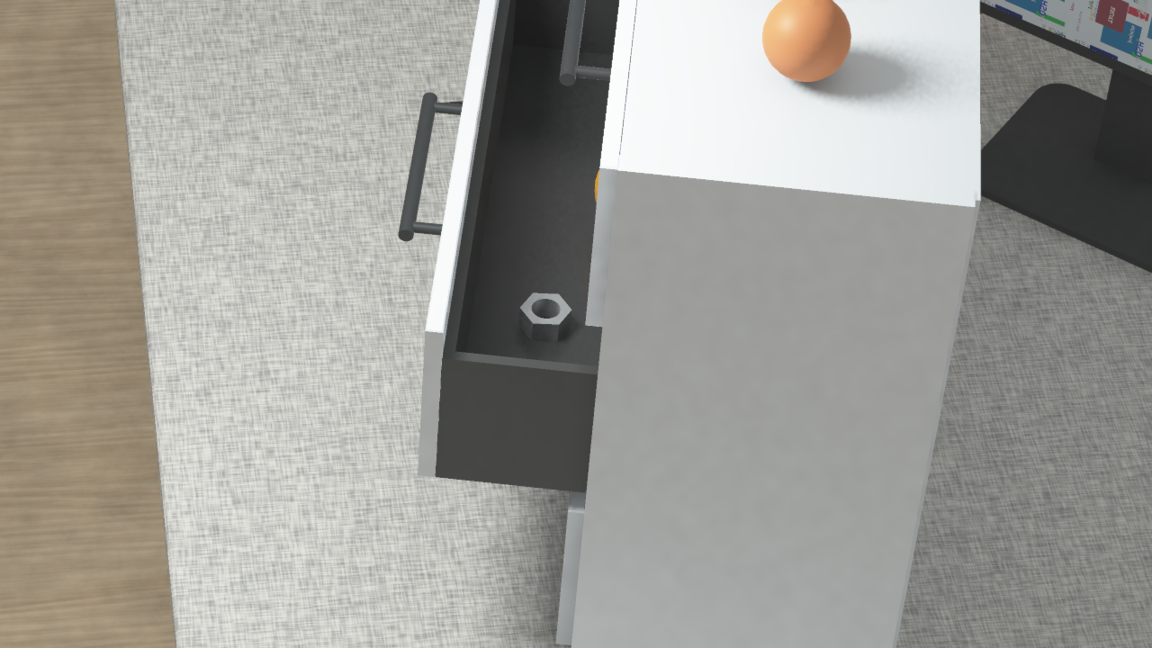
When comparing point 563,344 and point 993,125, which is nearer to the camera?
point 563,344

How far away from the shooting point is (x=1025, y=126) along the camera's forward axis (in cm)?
301.0

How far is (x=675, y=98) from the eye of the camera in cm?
226.2

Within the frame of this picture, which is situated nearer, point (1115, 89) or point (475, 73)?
point (475, 73)

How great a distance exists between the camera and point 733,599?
2.46 m

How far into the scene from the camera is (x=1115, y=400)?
2.78m

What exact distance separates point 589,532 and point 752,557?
0.368 feet

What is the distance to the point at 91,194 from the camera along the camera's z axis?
163.17 inches

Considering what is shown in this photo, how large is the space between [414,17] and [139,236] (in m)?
0.37

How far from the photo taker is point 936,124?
226.0 centimetres

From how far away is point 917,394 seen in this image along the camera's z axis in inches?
91.05

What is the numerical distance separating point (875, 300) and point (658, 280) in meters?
0.14

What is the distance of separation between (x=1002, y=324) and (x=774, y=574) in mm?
483

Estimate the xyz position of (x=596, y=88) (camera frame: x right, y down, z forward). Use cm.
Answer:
(1.6, -18.1, 275.1)

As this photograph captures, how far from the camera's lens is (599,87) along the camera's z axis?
2.75 metres

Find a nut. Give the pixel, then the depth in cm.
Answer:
[544, 309], 255.2 cm

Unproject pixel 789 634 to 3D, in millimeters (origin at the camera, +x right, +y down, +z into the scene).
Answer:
(148, 215, 2476)

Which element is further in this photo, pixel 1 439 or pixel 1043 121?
pixel 1 439
